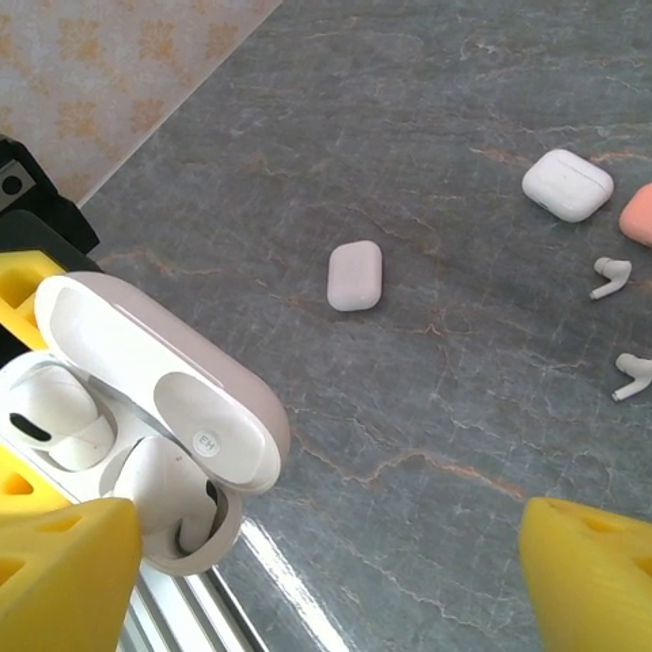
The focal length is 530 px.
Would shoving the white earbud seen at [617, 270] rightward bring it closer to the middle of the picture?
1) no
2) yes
1) no
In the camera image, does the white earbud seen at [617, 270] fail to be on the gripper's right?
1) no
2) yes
1) no
